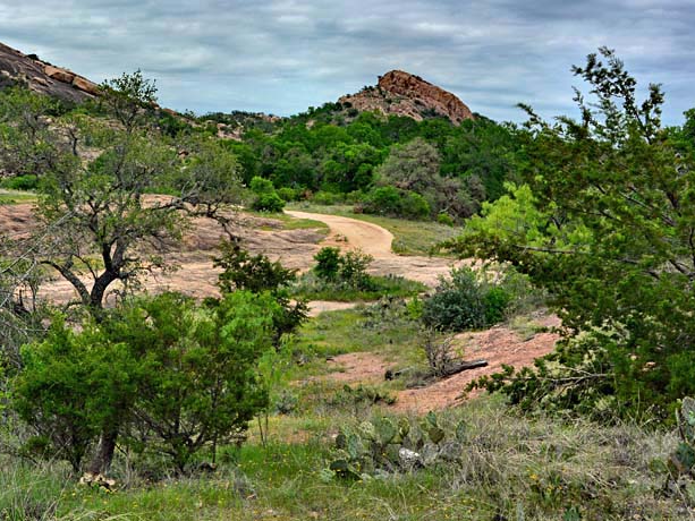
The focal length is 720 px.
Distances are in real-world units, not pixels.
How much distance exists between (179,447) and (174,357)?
29.1 inches

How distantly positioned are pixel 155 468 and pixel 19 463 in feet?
3.46

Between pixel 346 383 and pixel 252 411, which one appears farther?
pixel 346 383

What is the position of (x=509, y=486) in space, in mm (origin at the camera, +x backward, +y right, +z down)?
(-4738, 1073, 1497)

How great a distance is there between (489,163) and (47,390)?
47.4 metres

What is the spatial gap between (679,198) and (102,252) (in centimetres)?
1123

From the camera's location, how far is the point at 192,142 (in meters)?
16.7

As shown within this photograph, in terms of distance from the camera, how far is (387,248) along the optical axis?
99.9 feet

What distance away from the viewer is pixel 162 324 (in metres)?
6.00

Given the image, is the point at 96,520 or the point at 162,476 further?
the point at 162,476

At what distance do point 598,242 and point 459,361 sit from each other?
577 centimetres

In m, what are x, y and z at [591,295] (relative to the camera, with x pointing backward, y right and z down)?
(-6.70, 2.28, 0.32)

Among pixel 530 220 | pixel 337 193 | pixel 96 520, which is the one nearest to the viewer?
pixel 96 520

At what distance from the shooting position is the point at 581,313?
6878mm

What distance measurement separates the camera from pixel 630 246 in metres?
6.74

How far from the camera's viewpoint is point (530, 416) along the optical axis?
7200 mm

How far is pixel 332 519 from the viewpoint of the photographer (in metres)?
4.61

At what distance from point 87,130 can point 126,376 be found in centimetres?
1081

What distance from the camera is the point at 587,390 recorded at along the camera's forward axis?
7.35m

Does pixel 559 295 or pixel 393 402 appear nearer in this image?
pixel 559 295

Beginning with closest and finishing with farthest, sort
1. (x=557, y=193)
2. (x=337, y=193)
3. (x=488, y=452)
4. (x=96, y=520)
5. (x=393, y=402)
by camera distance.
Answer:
(x=96, y=520) < (x=488, y=452) < (x=557, y=193) < (x=393, y=402) < (x=337, y=193)

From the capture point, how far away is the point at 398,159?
46.5 meters

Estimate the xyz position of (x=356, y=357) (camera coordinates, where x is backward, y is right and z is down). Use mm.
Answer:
(-15343, 194, 2076)
